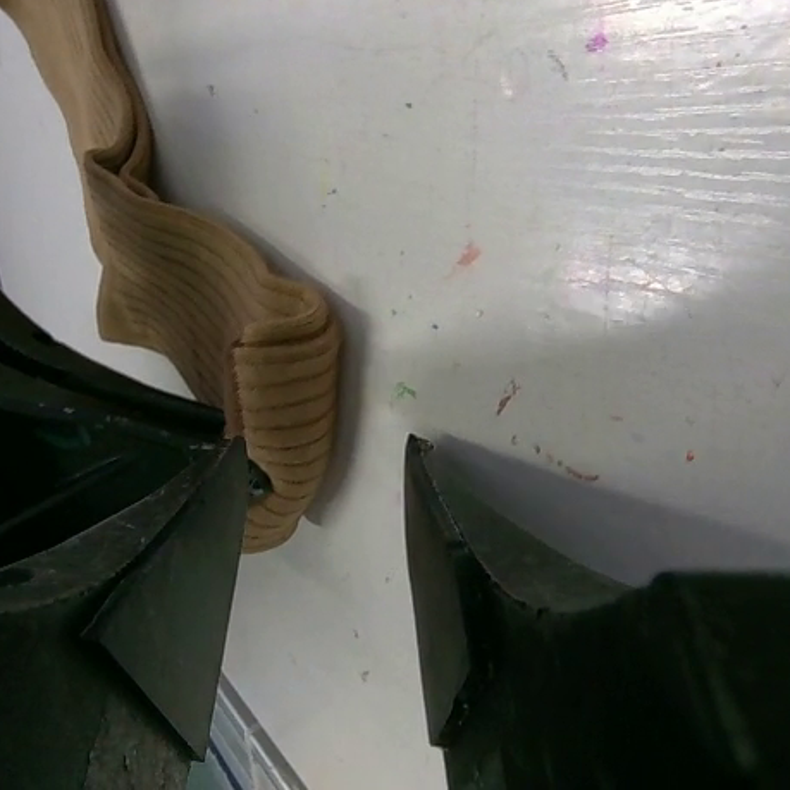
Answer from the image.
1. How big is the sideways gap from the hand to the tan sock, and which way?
1.7 cm left
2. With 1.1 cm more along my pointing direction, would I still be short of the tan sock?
yes
